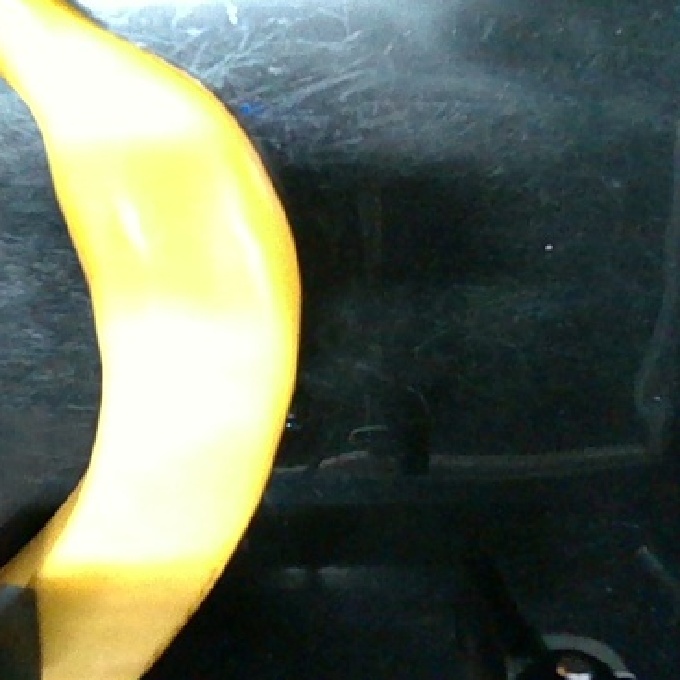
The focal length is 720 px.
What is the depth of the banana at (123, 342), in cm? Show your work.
True size ≈ 12.8 cm
Edges: (109, 31), (140, 677)
Size in the image = sqrt((140 - 109)^2 + (677 - 31)^2) = 647 px
Distance = focal length * true size / size in the image = 720 * 12.8 / 647 = 14.2 cm
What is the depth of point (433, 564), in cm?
17.8
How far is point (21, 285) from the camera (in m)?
0.153
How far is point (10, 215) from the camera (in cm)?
14.9
